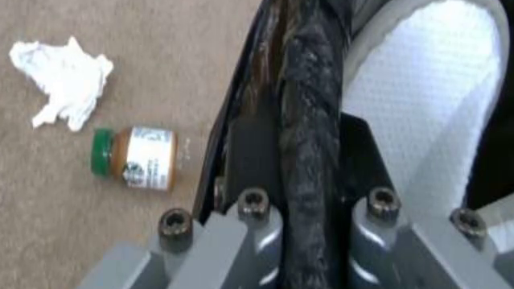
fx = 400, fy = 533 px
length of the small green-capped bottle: 9.1 centimeters
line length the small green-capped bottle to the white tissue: 13.1 centimeters
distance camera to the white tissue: 47.7 centimeters
